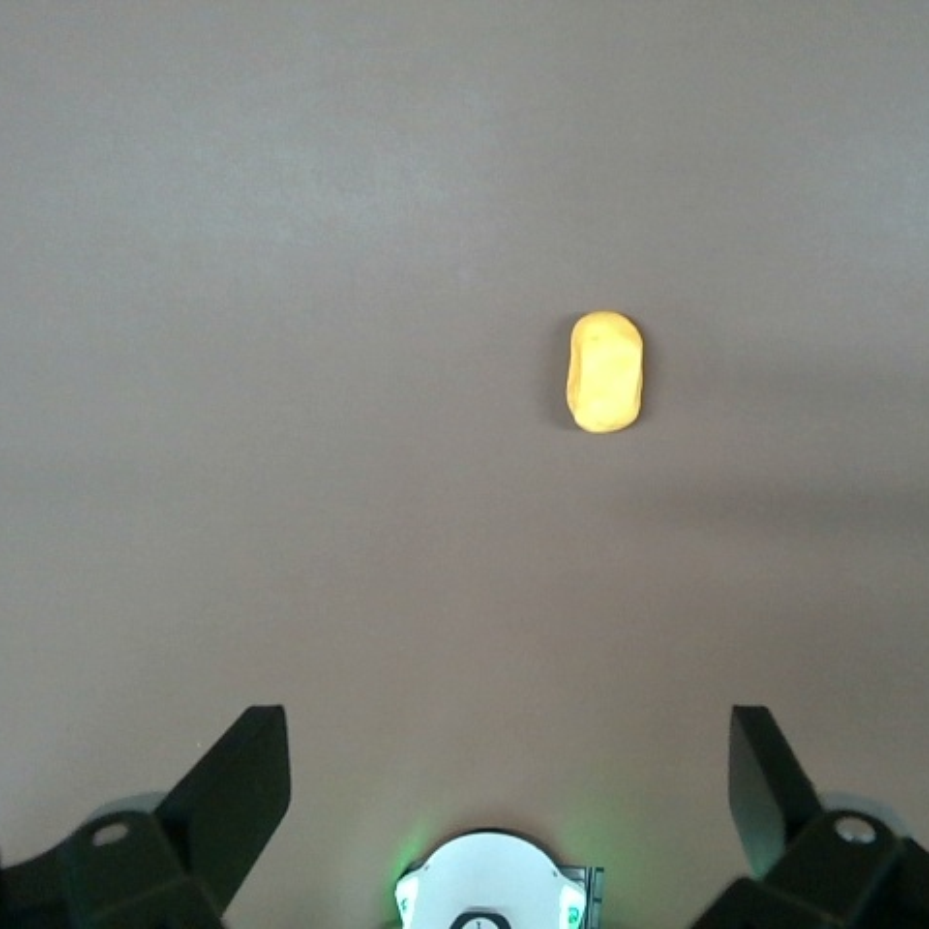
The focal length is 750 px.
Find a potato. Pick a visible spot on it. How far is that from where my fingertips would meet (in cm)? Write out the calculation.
Where the fingertips would meet: pixel (510, 756), depth ~ 16.4 cm
Potato: pixel (606, 370), depth ~ 56.1 cm
Forward = object depth - fingertip depth = 56.1 - 16.4 = 39.7 cm
Right of the fingertips ~ 4.7 cm
Down from the fingertips ~ -13.8 cm
Distance = sqrt(forward**2 + right**2 + down**2) = sqrt(39.7**2 + 4.7**2 + (-13.8)**2) = 42.3 cm
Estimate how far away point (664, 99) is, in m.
0.56
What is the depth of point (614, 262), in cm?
59.1
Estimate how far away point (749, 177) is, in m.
0.57
